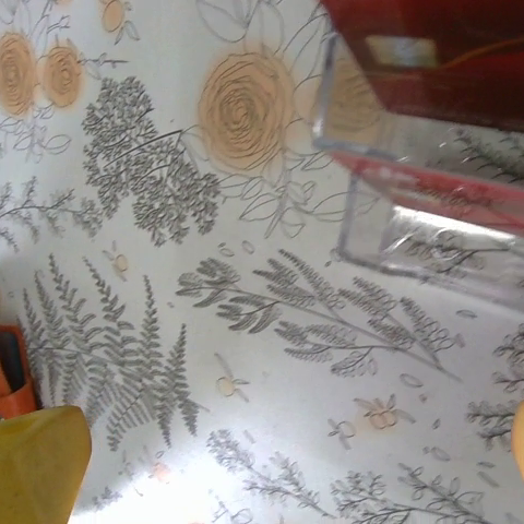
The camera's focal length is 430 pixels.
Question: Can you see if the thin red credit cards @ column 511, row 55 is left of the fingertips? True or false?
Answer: False

